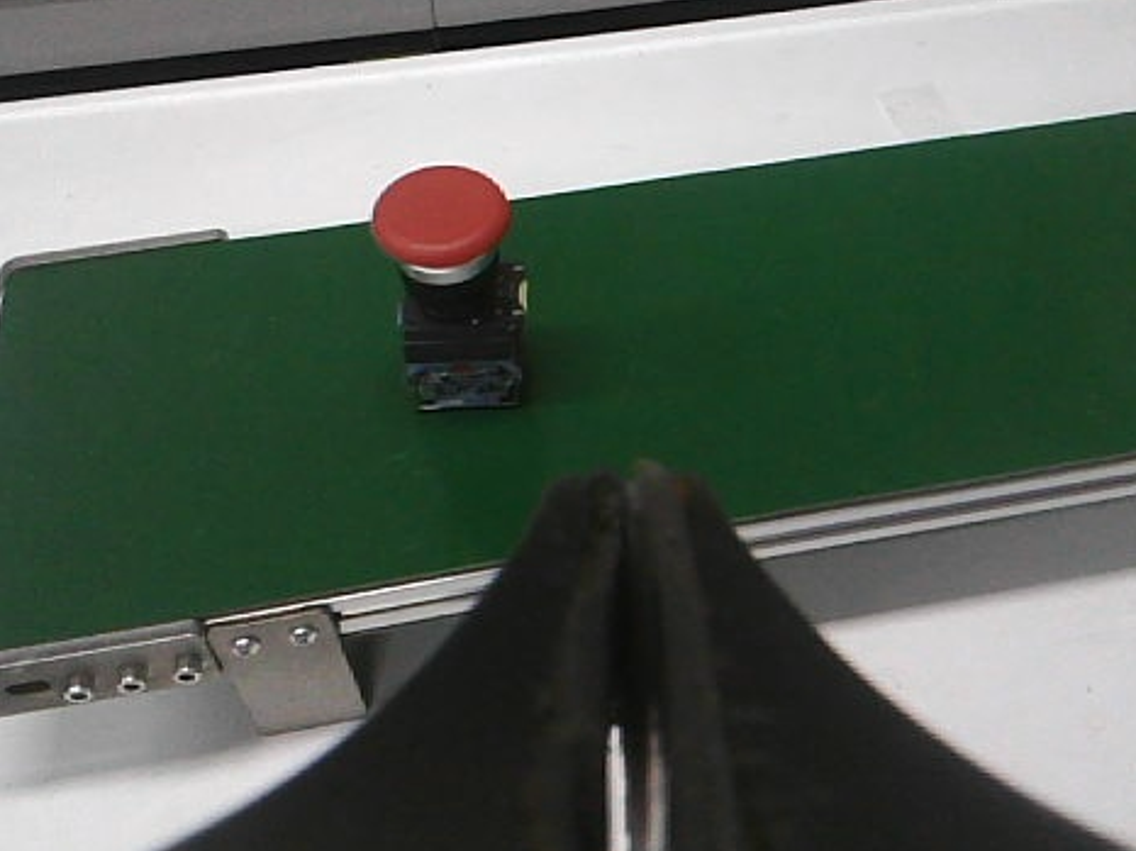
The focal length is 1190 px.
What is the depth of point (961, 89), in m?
0.579
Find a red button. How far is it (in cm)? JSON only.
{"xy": [442, 218], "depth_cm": 32.2}
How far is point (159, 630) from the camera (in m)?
0.323
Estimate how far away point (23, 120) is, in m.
0.579
